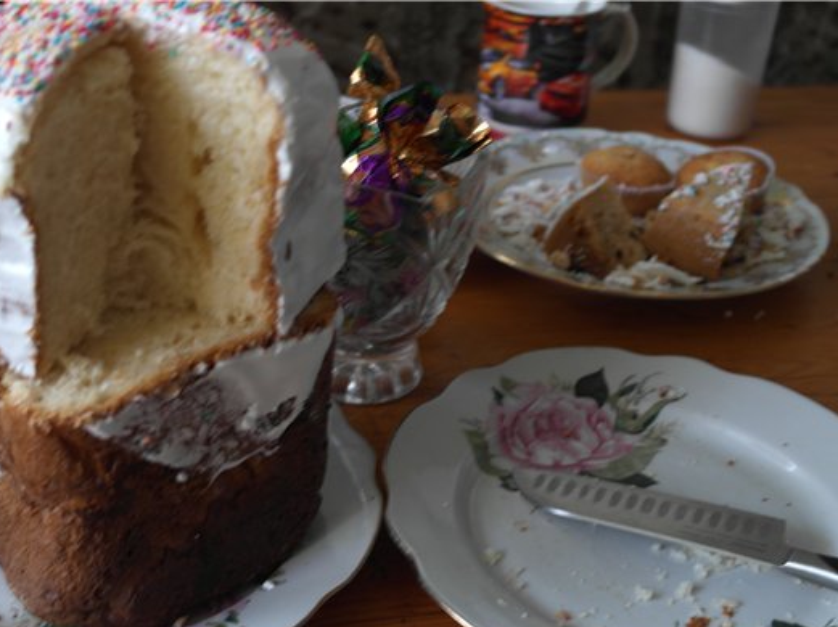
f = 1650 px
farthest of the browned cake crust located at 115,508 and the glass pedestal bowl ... glass pedestal bowl
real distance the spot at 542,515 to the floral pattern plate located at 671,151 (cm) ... 36
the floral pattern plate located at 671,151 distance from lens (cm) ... 105
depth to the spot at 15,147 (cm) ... 62
